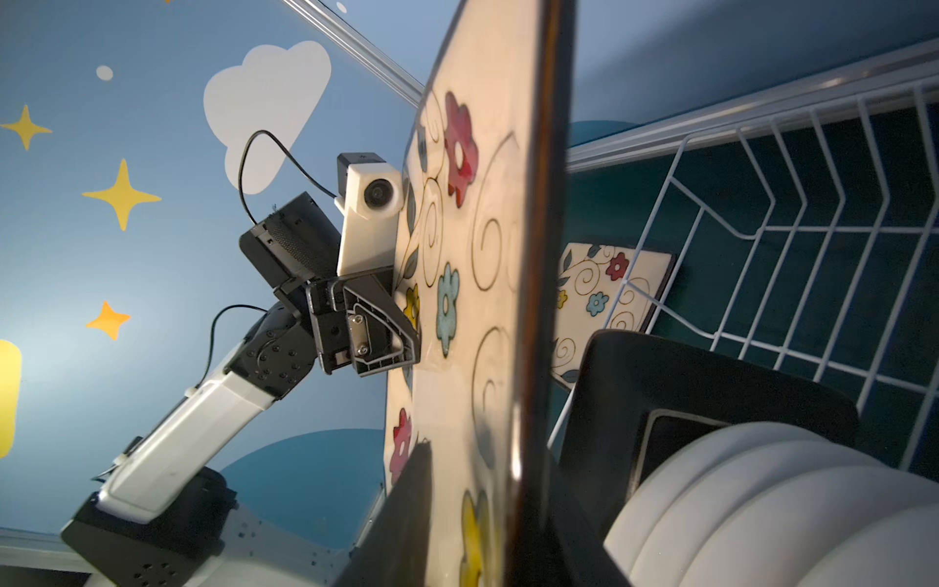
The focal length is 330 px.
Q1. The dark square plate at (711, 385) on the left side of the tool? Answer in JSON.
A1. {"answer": false}

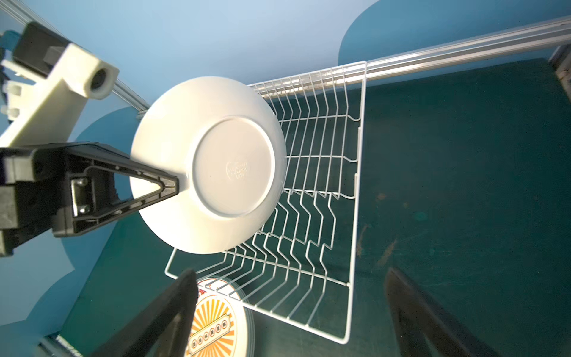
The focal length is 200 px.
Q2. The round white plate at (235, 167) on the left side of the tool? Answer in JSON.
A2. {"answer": true}

